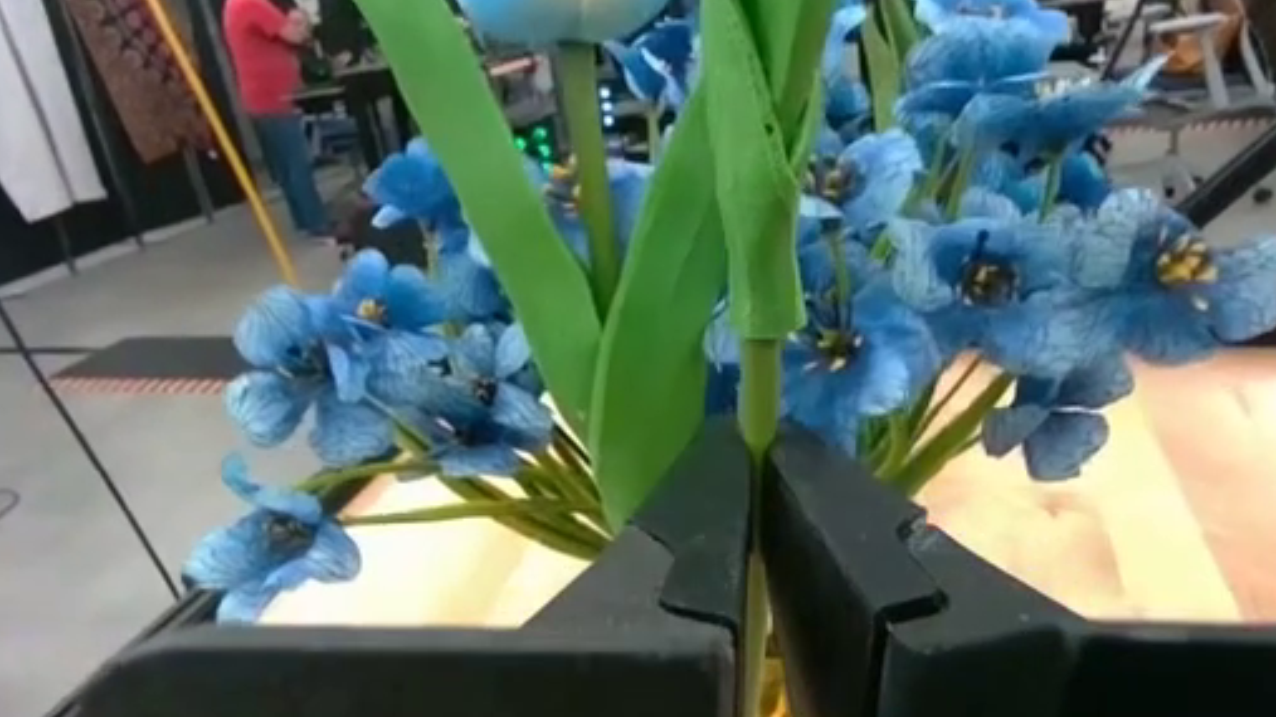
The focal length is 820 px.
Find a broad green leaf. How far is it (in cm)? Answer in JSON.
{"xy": [421, 38], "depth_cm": 11.1}
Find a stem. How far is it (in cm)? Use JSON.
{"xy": [577, 56], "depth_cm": 11.2}
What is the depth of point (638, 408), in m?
0.12
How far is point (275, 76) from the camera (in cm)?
418.3
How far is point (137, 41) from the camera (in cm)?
522.6
